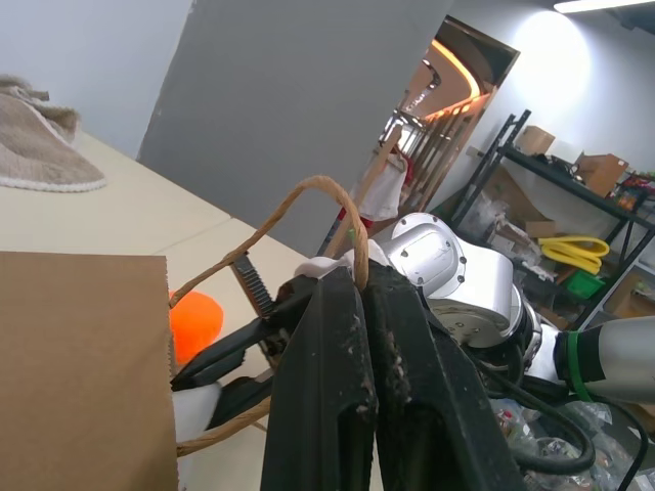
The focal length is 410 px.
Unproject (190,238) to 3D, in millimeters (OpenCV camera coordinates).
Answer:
(-187, -10, 554)

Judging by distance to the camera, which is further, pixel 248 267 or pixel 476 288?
pixel 476 288

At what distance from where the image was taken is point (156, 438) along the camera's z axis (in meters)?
0.099

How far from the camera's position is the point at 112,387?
106mm

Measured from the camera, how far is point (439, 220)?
10.68 inches

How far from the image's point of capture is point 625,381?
11.16 inches

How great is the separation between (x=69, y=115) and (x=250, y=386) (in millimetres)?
630

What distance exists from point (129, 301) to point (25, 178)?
1.494ft

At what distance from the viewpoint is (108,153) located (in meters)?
0.671

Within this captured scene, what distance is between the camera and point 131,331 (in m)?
0.126

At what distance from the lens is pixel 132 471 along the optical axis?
9.3cm

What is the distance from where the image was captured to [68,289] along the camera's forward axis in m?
0.124

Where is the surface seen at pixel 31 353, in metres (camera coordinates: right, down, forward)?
(-0.078, 0.028, 0.105)

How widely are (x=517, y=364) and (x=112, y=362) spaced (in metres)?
0.267

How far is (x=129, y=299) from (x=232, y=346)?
7.4cm

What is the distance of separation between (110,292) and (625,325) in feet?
1.111

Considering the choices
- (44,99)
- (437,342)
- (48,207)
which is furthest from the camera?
(44,99)

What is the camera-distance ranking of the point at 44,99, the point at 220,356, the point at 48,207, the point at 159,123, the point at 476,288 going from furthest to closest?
the point at 159,123
the point at 44,99
the point at 48,207
the point at 476,288
the point at 220,356

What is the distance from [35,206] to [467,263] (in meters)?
0.461

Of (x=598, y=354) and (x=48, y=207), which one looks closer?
(x=598, y=354)

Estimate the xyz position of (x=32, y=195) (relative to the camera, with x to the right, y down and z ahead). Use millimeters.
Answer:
(-340, -58, 463)

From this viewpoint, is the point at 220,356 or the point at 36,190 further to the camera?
the point at 36,190

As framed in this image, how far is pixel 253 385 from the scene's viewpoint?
200mm
